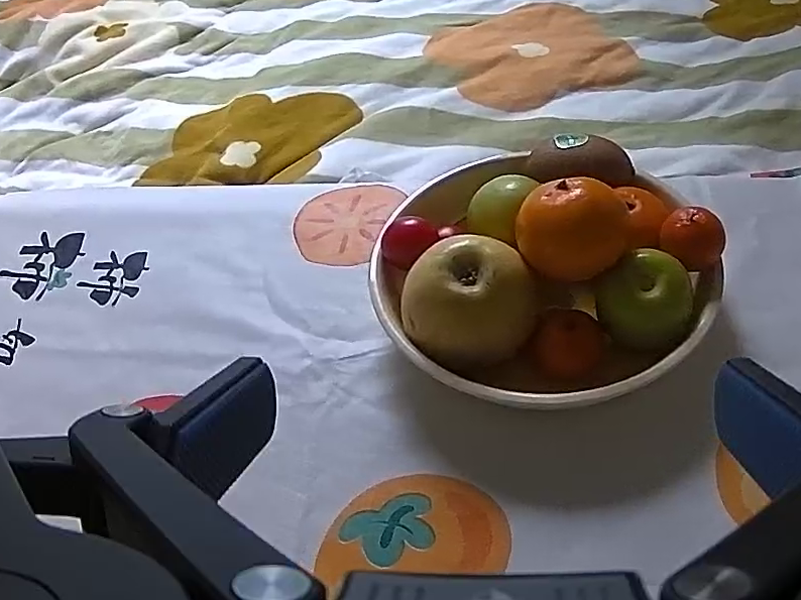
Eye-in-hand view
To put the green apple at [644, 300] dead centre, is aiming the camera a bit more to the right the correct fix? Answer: yes
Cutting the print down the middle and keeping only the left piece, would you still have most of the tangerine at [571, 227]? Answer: no
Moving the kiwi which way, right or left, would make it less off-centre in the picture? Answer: left
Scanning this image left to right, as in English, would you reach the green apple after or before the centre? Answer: after
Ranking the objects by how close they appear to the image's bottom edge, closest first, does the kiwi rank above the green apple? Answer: no
